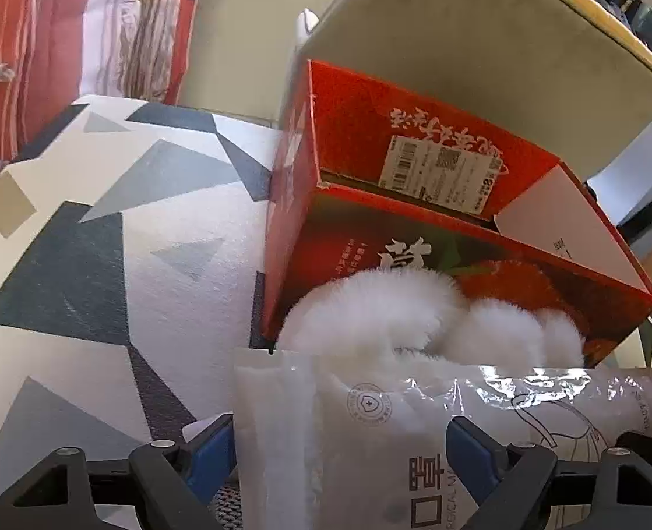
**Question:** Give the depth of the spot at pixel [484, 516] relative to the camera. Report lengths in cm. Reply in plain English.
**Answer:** From where the picture was taken, the spot at pixel [484, 516] is about 6.2 centimeters away.

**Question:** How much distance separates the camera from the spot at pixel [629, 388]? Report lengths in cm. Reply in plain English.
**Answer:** The spot at pixel [629, 388] has a depth from the camera of 18.7 centimeters.

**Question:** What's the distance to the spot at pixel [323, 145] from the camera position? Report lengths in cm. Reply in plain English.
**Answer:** Along the camera's viewing axis, the spot at pixel [323, 145] is 42.7 centimeters out.

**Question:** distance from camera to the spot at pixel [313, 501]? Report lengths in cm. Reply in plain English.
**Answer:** The distance between the lens and the spot at pixel [313, 501] is 13.1 centimeters.

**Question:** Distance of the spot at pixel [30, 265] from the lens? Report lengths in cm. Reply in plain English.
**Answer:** The camera is separated from the spot at pixel [30, 265] by 26.5 centimeters.

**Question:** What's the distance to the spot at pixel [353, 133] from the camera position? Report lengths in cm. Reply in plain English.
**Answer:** The spot at pixel [353, 133] lies at roughly 41.7 centimeters from the camera.

